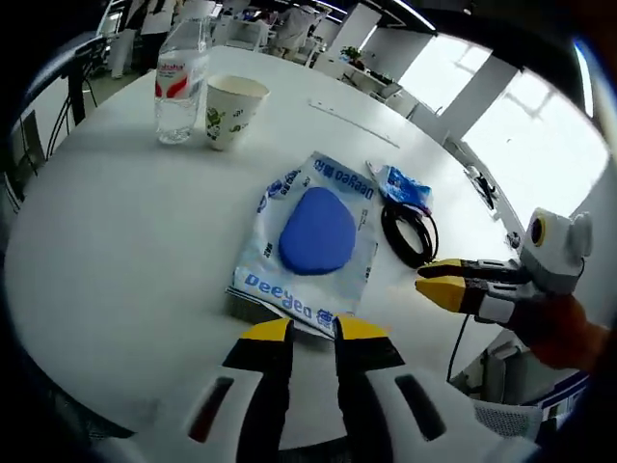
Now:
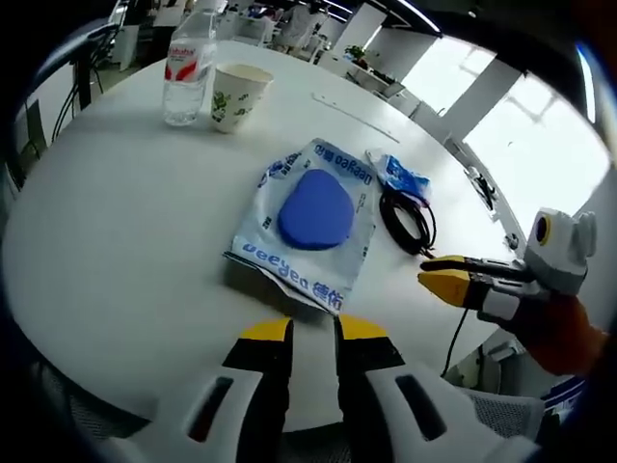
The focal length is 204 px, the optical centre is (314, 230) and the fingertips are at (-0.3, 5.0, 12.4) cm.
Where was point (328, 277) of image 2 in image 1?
[331, 302]
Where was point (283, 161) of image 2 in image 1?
[283, 180]
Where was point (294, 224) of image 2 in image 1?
[296, 249]
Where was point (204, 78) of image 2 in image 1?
[197, 93]
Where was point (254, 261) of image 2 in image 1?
[258, 296]
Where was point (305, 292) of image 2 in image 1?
[308, 321]
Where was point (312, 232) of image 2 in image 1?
[315, 257]
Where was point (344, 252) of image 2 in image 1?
[347, 274]
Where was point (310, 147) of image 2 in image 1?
[310, 162]
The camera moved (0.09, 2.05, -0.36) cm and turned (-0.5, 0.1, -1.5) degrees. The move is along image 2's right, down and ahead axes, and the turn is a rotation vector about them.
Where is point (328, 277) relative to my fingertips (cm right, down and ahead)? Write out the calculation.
Same point in image 1: (331, 302)
Lens distortion: too large to triangulate
Depth by eye ≈ 17.1 cm
Right of the camera = (x − centre x) × depth / focal length = (328 − 314) × 17.1 / 204 = 1.2 cm
Down from the camera = (y − centre y) × depth / focal length = (277 − 230) × 17.1 / 204 = 3.9 cm
Offset = (right, down, depth) − fingertips = (1.2, 3.9, 17.1) − (-0.3, 5.0, 12.4) = (1.5, -1.1, 4.7) cm
Would the fingertips close on that exact spot? no
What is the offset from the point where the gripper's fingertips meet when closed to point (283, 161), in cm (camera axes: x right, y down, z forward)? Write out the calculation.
Same point in image 1: (283, 180)
Lens distortion: too large to triangulate
Depth by eye ≈ 22.4 cm
Right of the camera ≈ -3.5 cm
Down from the camera ≈ -7.9 cm
Offset = (right, down, depth) − fingertips = (-3.5, -7.9, 22.4) − (-0.3, 5.0, 12.4) = (-3.2, -12.9, 10.0) cm
Would the fingertips close on that exact spot? no
